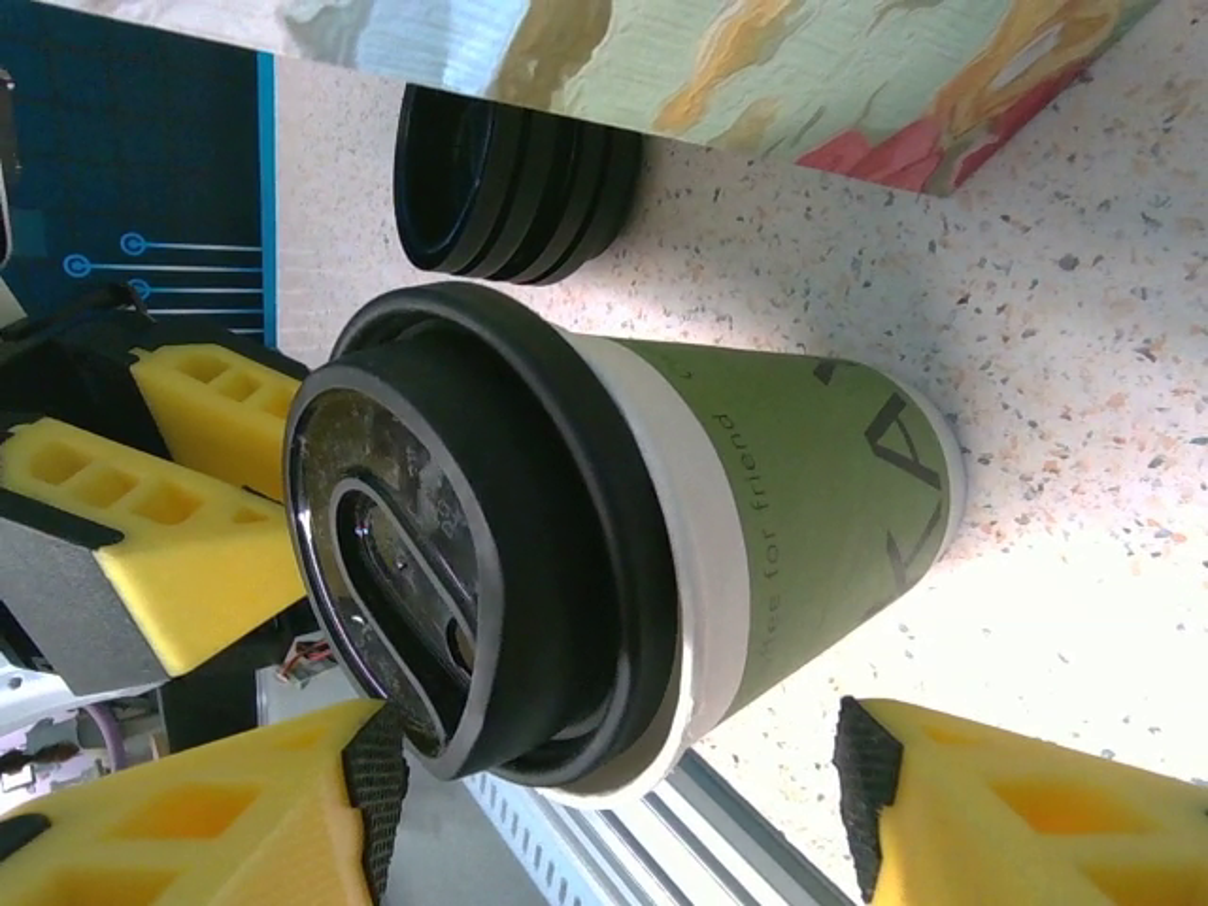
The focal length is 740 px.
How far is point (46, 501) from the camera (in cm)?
13.4
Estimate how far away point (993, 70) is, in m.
0.134
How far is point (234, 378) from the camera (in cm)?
17.3
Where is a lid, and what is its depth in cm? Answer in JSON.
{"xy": [476, 518], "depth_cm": 9.4}
